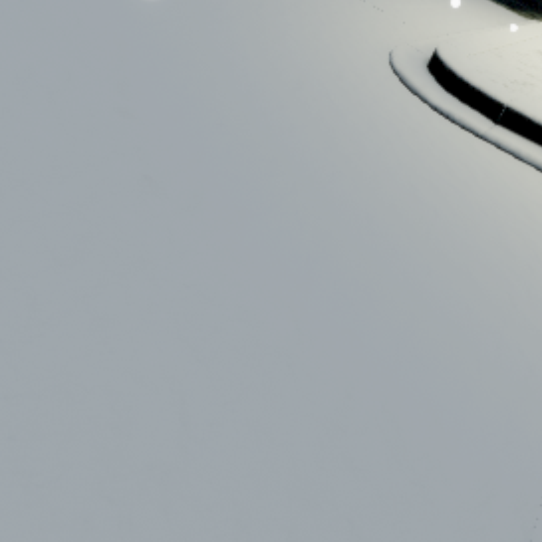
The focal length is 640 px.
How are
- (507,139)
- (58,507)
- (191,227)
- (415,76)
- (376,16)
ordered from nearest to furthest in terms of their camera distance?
(58,507) < (191,227) < (507,139) < (415,76) < (376,16)

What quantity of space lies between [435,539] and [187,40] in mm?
3832

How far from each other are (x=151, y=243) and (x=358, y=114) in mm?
2421

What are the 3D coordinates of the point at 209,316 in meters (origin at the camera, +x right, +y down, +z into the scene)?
(-0.20, 0.16, 2.45)

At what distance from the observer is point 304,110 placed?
14.2ft

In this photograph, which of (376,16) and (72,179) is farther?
(376,16)

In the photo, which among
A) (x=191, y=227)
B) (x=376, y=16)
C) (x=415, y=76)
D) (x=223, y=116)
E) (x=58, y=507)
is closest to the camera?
(x=58, y=507)

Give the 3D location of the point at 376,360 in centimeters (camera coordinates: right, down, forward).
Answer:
(42, 34, 250)

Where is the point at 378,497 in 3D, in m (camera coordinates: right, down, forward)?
(0.35, 0.70, 2.02)

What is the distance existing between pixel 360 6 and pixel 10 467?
707 cm

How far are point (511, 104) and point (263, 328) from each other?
3.80 metres

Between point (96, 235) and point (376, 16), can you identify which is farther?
point (376, 16)

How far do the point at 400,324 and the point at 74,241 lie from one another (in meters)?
1.33

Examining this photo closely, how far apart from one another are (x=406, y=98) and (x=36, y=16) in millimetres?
2786

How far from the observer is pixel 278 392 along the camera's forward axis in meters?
2.25

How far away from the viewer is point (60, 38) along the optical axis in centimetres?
403

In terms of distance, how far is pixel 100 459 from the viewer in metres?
1.90

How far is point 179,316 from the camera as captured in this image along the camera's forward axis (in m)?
2.41

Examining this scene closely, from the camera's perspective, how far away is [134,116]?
139 inches

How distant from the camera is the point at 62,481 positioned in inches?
72.2

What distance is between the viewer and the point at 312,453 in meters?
2.09

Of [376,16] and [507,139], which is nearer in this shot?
[507,139]

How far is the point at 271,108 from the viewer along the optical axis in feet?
13.7
